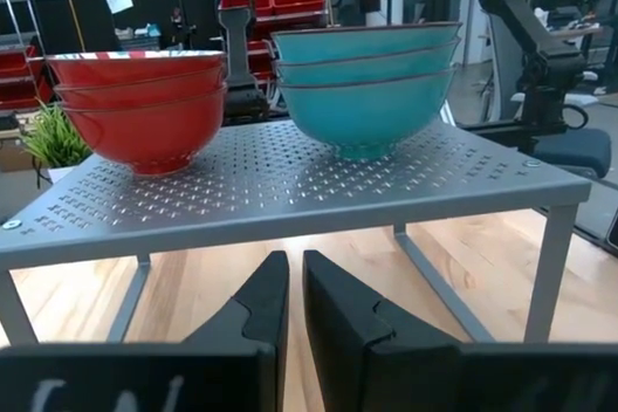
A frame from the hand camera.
**Question:** From this vantage point, how far off is the topmost blue-green bowl at x=315, y=45? (Unit: inches) Answer in a sentence.
**Answer:** I'd estimate 8.3 inches.

**Question:** The red floral bowl at x=157, y=90 is how far from the camera? (Unit: inches) Tell me briefly.
**Answer:** Close to 8.7 inches.

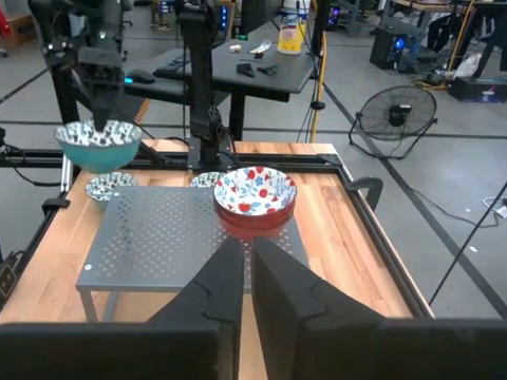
**Question:** From this vantage point, how far off is the top blue-green bowl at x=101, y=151? (Unit: inches) Answer in a sentence.
**Answer:** I'd estimate 18.2 inches.

